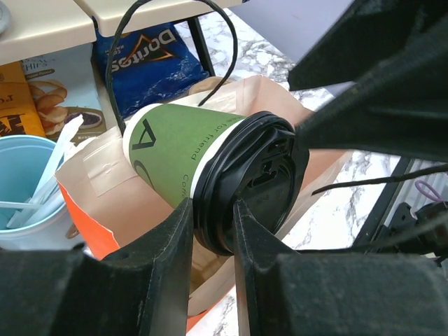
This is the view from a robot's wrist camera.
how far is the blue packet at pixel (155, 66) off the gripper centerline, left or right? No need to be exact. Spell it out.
left: twelve centimetres

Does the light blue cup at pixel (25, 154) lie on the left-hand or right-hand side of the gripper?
left

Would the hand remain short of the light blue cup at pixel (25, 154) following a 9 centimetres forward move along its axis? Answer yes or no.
yes

